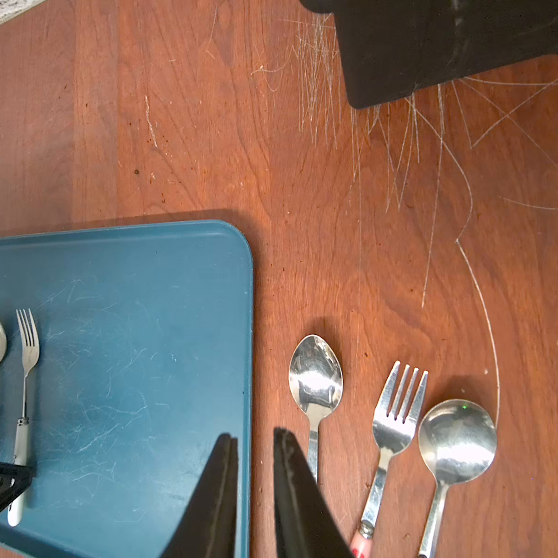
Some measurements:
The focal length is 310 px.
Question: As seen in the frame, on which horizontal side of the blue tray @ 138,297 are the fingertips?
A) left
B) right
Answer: B

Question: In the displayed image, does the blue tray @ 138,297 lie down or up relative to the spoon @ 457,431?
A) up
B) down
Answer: A

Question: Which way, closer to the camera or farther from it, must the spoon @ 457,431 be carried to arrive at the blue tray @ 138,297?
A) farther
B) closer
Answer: A

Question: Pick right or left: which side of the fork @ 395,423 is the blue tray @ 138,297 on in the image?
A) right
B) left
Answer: B

